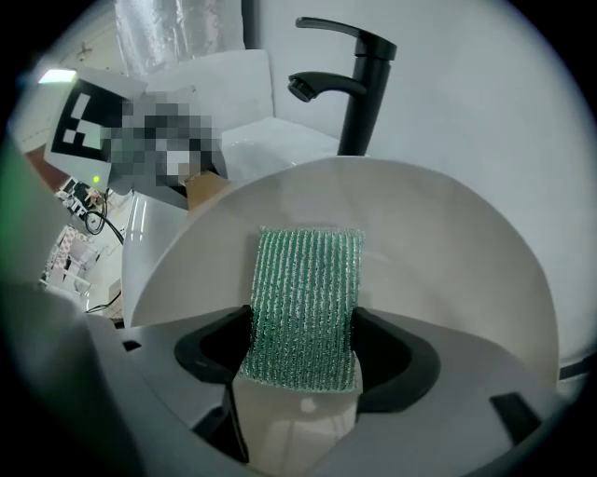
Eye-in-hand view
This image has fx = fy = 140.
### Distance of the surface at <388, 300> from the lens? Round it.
Maybe 0.13 meters.

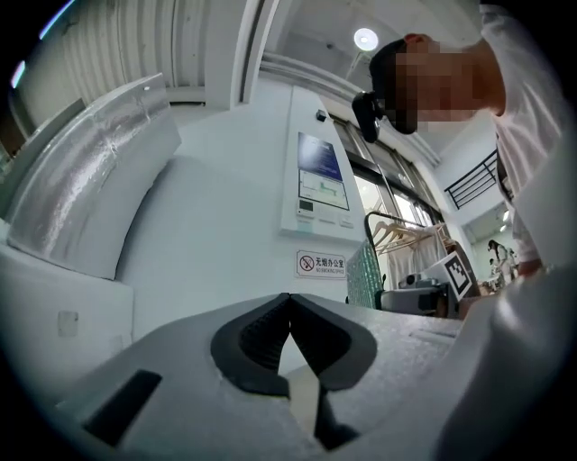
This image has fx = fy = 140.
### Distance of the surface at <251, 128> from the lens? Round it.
Maybe 0.85 meters.

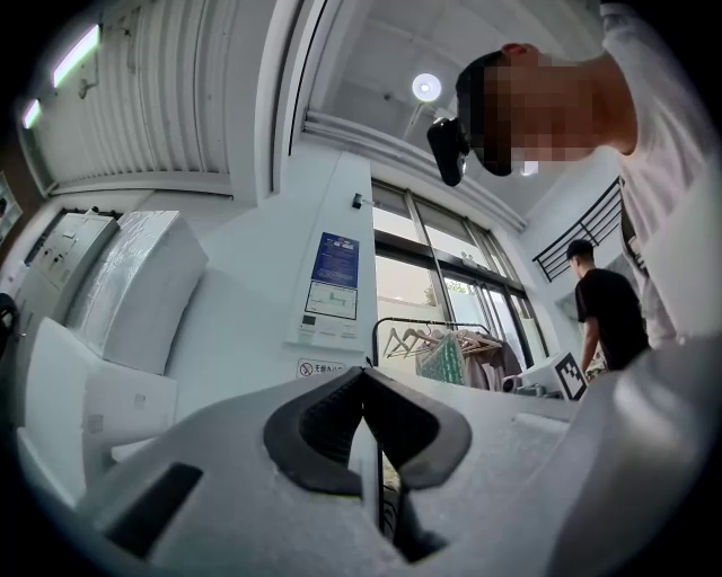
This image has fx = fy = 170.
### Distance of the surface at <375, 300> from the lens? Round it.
Maybe 1.13 meters.

